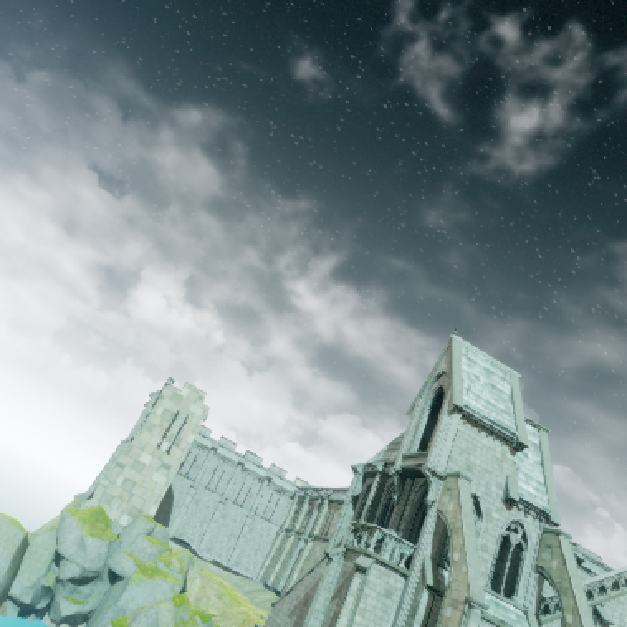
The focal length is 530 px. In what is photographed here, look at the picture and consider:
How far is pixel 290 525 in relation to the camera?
61.7m

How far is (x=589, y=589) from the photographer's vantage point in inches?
1366

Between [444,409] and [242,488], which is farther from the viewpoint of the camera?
[242,488]

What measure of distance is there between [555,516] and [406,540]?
8862mm

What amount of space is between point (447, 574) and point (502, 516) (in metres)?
5.04

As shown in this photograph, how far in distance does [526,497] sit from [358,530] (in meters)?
10.2

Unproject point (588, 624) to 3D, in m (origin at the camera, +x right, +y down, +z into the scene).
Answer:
(13.32, 15.19, 27.45)

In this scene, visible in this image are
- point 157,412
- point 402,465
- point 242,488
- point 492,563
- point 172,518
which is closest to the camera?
point 492,563

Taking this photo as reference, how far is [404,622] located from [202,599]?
777 inches

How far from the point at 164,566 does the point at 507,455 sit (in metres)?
27.2

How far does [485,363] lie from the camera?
36.7m

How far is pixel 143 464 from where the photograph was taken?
46.7 meters

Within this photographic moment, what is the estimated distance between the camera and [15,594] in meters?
38.0

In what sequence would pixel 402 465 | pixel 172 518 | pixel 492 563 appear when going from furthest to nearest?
pixel 172 518
pixel 402 465
pixel 492 563

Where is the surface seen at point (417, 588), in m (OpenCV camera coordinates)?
(5.27, 14.16, 28.30)

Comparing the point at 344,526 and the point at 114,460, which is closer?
the point at 344,526

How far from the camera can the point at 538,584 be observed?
31.1 m

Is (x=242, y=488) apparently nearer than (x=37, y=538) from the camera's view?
No

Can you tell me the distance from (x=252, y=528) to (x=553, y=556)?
38237 mm

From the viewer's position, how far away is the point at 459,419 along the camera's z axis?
32.4m

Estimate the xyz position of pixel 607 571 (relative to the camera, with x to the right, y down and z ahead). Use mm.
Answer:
(19294, 16997, 37031)

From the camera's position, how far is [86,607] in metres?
39.8

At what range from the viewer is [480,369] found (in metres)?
36.0
